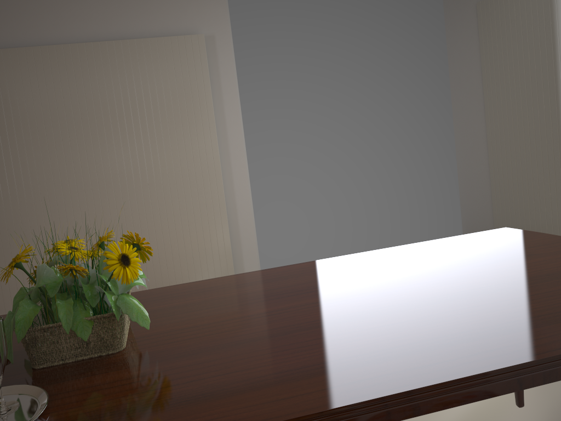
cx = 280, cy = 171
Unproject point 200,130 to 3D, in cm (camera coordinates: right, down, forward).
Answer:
(-62, -32, 373)

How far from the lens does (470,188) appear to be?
13.6ft

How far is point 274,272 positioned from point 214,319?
1.08 feet

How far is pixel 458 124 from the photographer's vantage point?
13.7ft

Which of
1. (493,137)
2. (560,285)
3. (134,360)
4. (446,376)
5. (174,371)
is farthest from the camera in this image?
(493,137)

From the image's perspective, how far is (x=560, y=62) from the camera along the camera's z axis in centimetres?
301

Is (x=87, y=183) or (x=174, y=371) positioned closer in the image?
(x=174, y=371)

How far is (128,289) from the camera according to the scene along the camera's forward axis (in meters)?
0.95

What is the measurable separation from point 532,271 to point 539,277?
0.15 ft

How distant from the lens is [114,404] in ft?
2.47

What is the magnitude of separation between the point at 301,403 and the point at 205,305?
505mm

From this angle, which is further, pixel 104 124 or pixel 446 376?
pixel 104 124

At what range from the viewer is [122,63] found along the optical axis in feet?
11.8

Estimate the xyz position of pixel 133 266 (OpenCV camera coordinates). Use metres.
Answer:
(-0.28, 0.18, 0.93)

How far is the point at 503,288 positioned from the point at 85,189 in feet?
10.5

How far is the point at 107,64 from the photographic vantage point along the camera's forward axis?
3.56 m

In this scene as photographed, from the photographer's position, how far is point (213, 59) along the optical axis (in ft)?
12.4

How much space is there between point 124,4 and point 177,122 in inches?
37.8

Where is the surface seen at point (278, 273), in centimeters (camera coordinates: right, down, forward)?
(-1, 28, 134)

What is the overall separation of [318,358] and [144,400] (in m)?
0.29

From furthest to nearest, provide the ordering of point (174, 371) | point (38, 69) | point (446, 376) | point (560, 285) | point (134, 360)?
point (38, 69) > point (560, 285) > point (134, 360) > point (174, 371) > point (446, 376)

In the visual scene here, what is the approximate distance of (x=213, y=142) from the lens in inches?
148

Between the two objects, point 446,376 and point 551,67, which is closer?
point 446,376
